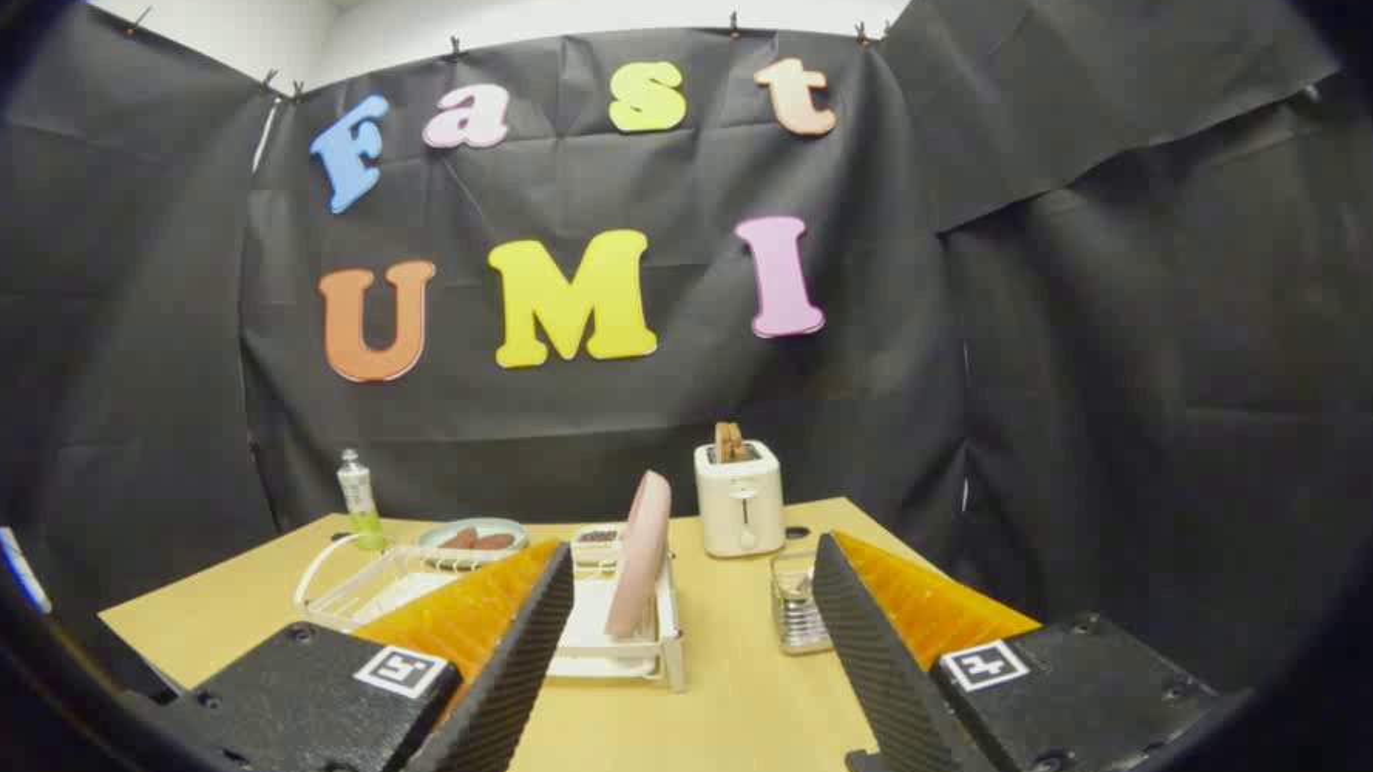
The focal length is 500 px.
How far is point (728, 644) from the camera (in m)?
0.44
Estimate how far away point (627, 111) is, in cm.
107.9
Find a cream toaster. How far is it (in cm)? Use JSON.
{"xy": [739, 501], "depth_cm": 69.1}
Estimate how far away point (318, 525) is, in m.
0.76
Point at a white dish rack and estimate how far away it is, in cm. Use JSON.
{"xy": [620, 647], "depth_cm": 35.0}
